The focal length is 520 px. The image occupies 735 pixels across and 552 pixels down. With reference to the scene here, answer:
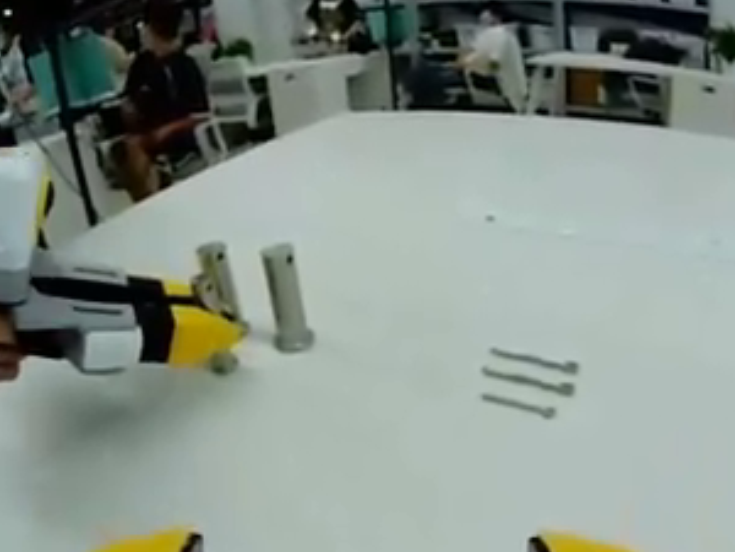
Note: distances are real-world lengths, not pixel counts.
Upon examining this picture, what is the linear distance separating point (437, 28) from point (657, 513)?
18.285ft

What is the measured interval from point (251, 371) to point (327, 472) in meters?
0.098

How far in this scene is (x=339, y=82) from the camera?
356.6 cm

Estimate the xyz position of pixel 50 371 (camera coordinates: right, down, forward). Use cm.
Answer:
(-22.8, 6.6, 31.9)

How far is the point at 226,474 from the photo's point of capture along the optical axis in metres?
0.229

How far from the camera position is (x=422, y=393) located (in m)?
0.272

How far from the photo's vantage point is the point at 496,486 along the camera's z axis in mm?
209

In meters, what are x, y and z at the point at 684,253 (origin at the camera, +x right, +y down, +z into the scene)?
(0.275, -0.023, 0.391)

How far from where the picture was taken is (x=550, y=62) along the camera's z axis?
283.6 centimetres

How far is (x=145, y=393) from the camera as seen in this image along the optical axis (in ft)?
0.952

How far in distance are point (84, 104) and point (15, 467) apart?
1.729 m

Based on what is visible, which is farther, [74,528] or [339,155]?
[339,155]

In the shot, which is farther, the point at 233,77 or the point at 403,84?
the point at 403,84

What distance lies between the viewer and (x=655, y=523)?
17.6 cm

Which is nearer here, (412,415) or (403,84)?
(412,415)

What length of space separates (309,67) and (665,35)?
10.934 ft

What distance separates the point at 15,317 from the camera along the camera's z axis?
0.195 meters
